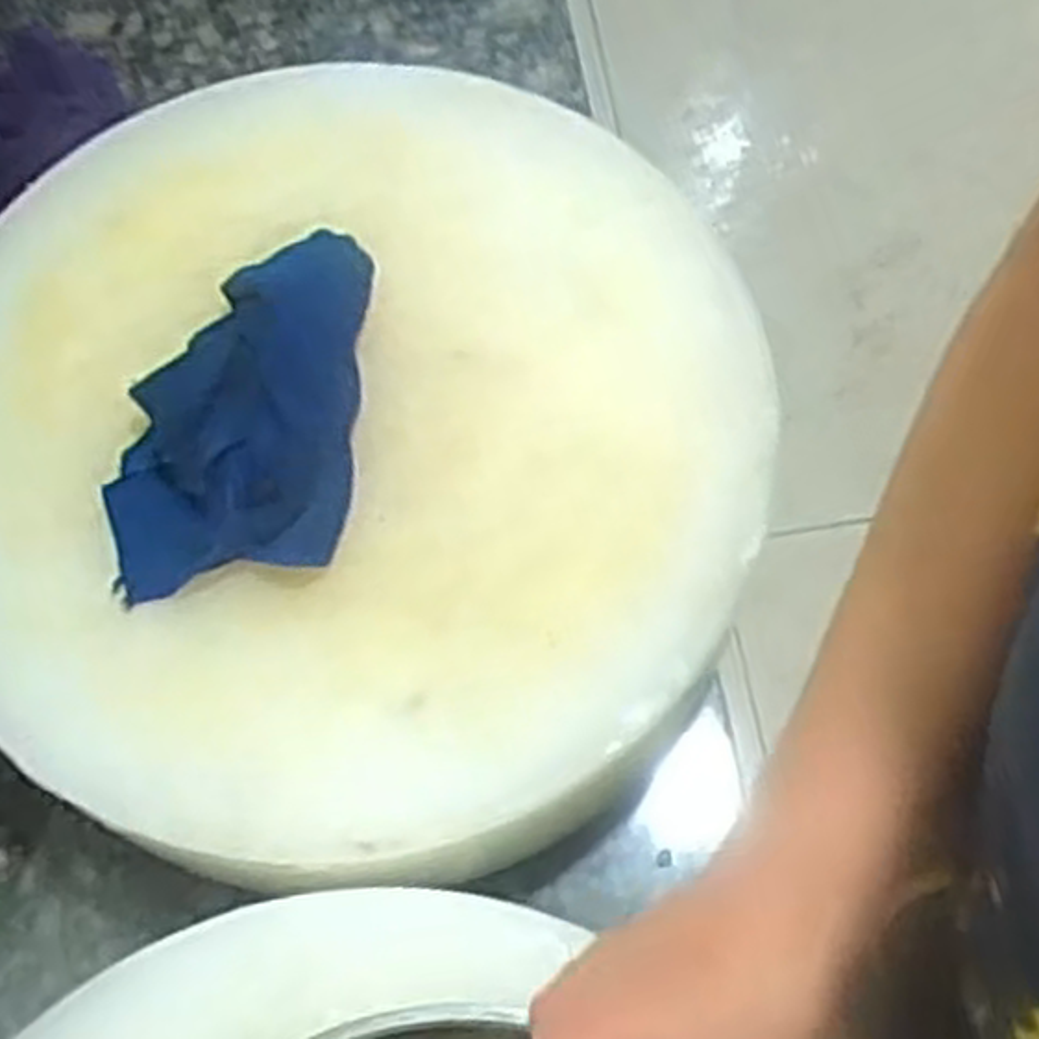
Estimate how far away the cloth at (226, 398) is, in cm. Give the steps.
Endpoints: (314, 231), (281, 569)
Real span ≈ 14.1 cm
Apparent span = sqrt((314 - 281)^2 + (569 - 231)^2) = 340 px
Focal length ≈ 1400 px
Depth = focal length * real span / apparent span = 1400 * 14.1 / 340 = 58.1 cm
